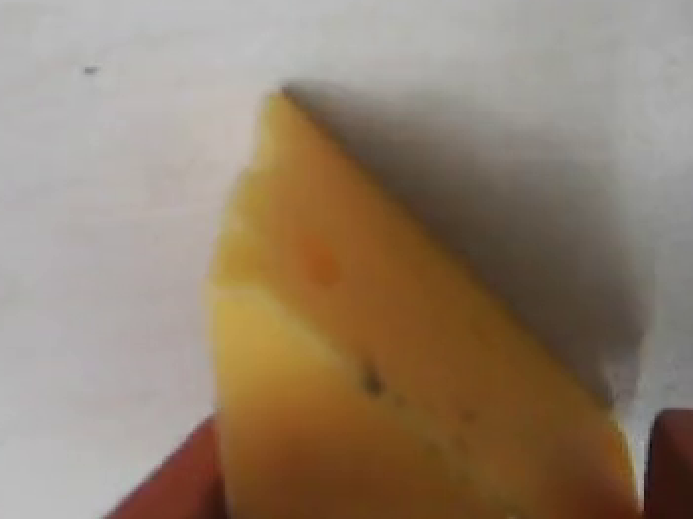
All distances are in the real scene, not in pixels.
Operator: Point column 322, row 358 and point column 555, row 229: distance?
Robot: 42 mm
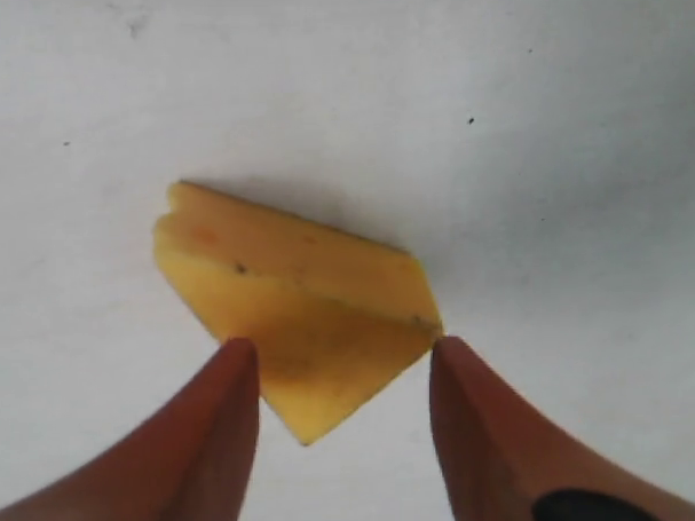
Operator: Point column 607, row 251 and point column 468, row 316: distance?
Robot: 46 mm
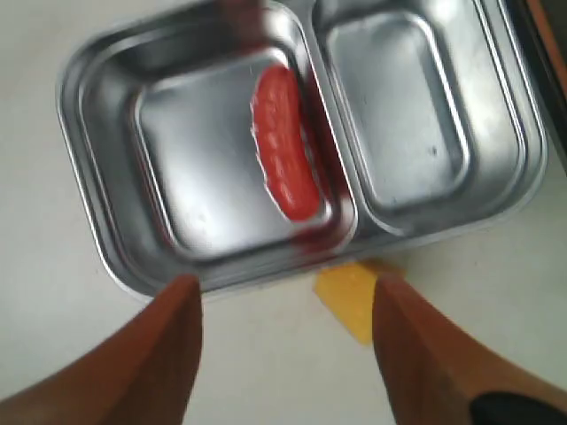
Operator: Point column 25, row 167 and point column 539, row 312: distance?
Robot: 332 mm
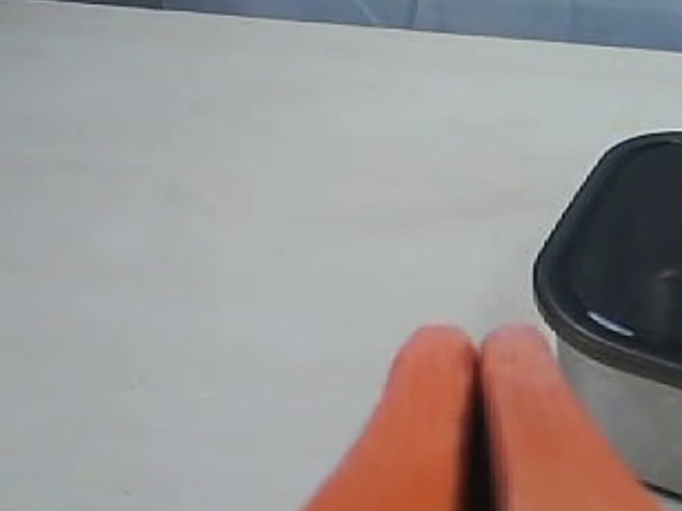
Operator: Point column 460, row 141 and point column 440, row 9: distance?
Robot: 213 mm
